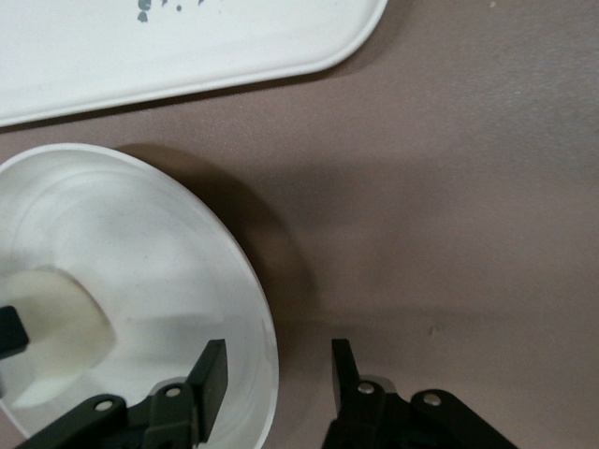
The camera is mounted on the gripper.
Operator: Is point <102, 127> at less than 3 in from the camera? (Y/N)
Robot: N.
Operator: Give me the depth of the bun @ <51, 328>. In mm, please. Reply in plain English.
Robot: Looking through the camera, the bun @ <51, 328> is about 195 mm away.
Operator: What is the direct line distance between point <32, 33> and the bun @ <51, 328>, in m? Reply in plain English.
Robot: Point <32, 33> and the bun @ <51, 328> sit about 0.153 m from each other.
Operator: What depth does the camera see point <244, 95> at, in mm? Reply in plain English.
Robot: Point <244, 95> sits 162 mm from the camera.
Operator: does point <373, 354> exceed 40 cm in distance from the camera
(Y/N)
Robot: N.
